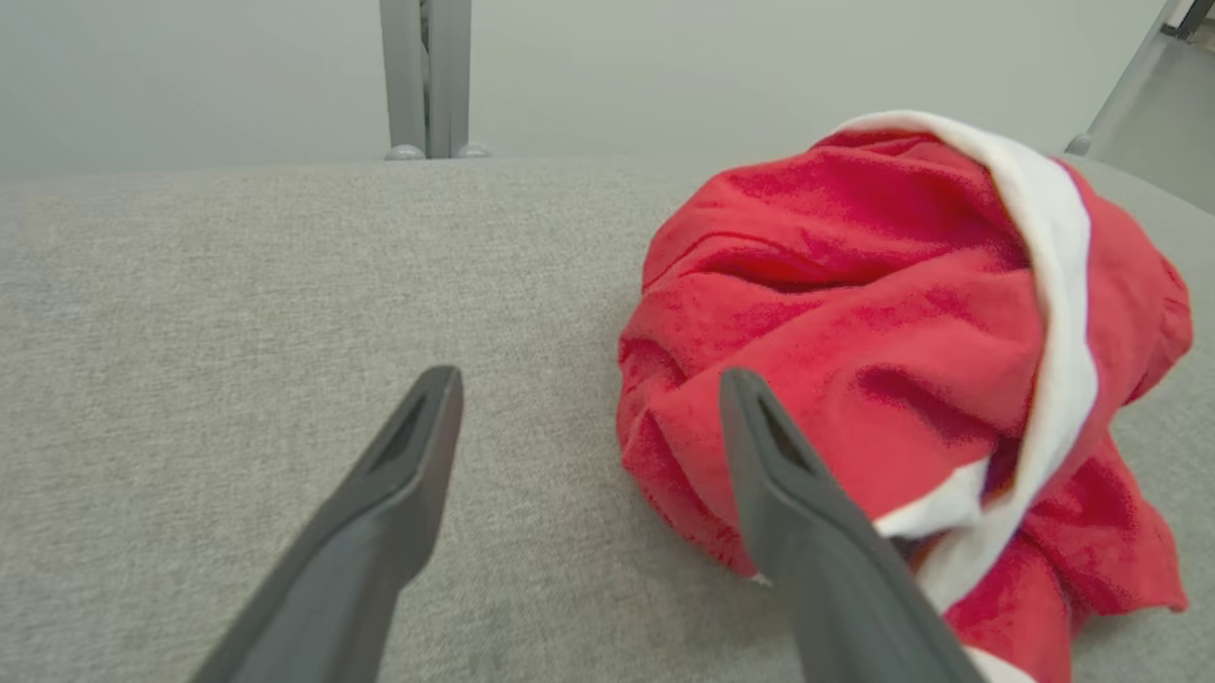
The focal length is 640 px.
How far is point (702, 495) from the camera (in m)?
0.131
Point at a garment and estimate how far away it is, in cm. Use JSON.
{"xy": [1035, 286], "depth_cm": 13.4}
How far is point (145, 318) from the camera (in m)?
0.206
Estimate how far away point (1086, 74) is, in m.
0.853
